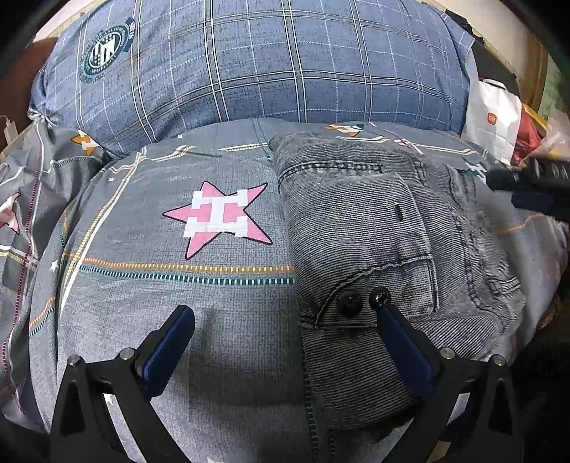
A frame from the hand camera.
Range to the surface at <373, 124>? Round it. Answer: Somewhere near 15 in.
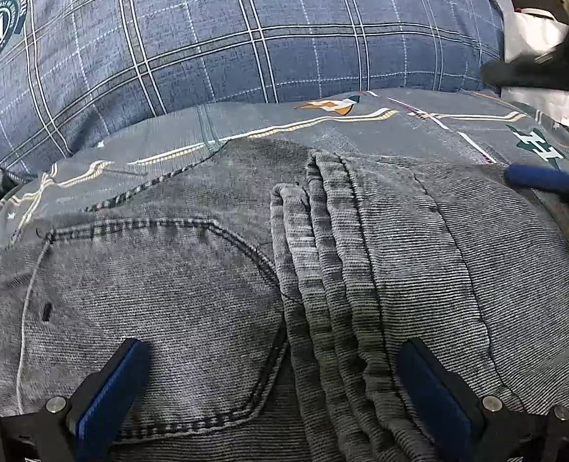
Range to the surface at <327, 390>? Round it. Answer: Somewhere near 4 in.
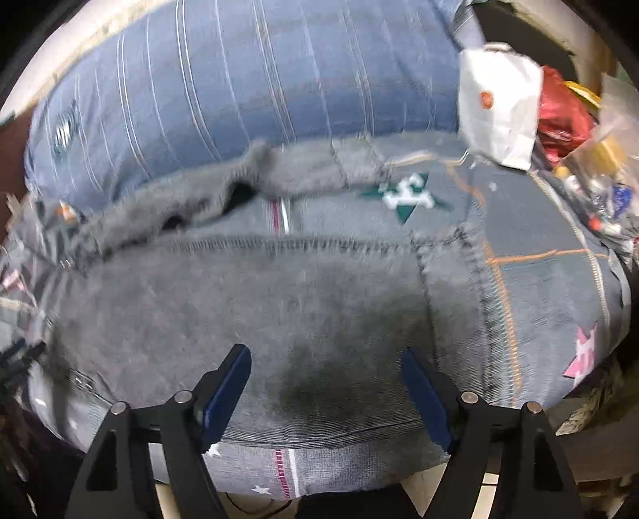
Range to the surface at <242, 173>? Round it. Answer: Somewhere near 10 in.
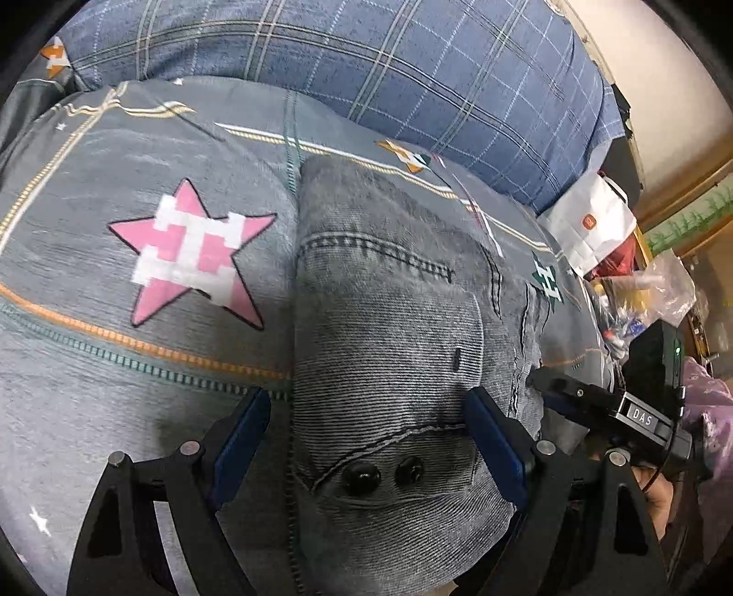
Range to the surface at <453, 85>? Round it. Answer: Somewhere near 12 in.
